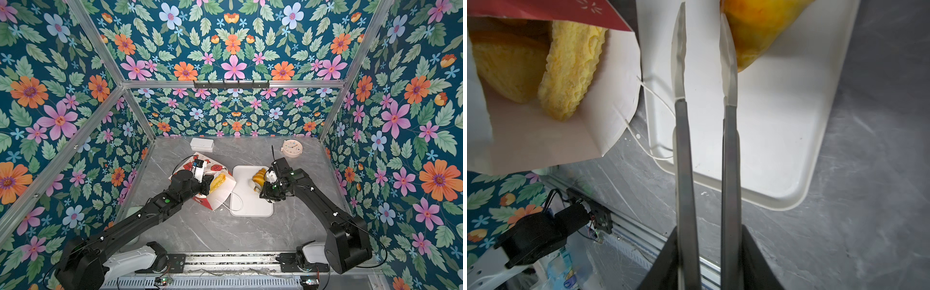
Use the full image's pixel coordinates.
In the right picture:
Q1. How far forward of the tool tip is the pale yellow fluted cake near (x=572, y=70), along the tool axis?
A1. 206 millimeters.

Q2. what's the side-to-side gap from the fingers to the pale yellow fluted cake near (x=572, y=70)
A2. 206 millimeters left.

